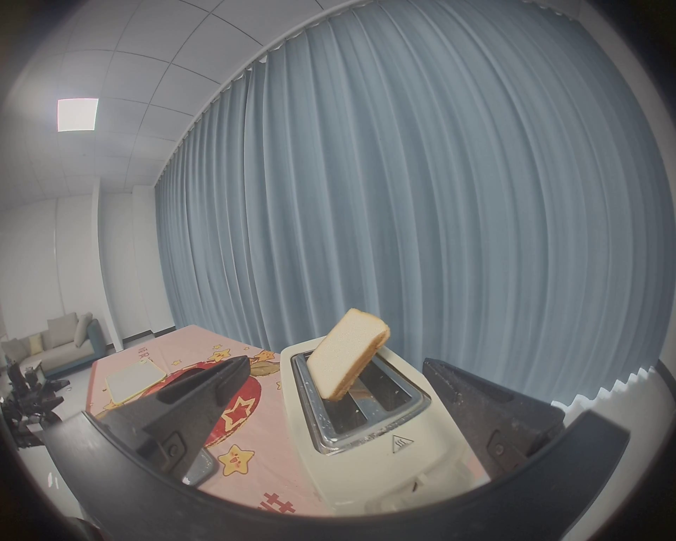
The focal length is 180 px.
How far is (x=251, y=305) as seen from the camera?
1.30 meters

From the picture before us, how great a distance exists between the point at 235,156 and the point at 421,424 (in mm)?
1679

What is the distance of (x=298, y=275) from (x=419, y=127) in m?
1.03

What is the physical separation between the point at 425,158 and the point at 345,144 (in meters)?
0.40

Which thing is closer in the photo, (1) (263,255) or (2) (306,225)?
(2) (306,225)

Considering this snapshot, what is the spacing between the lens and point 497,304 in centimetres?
64.0

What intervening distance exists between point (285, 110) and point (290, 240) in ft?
2.75

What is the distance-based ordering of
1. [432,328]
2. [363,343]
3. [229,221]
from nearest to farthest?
1. [363,343]
2. [432,328]
3. [229,221]

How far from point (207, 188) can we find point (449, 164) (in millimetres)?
1882

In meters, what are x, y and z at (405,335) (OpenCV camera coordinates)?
(0.341, 0.324, 0.855)

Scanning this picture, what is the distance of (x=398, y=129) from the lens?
661 mm

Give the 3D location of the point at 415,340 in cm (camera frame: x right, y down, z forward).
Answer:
(37.8, 33.9, 80.6)

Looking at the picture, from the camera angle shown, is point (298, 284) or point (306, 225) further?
point (298, 284)

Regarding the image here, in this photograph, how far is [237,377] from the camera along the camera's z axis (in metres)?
0.08

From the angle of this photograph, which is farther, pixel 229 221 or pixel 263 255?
pixel 229 221

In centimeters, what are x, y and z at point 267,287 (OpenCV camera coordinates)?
(-46.5, 11.8, 118.0)

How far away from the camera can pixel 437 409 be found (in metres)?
0.11

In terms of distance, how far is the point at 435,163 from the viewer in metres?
0.67

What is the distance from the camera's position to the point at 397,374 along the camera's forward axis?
0.524 feet

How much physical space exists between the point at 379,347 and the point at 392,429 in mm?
75

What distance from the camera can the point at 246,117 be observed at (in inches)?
40.92

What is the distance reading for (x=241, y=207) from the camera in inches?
45.82

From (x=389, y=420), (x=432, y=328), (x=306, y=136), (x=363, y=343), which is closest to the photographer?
(x=389, y=420)
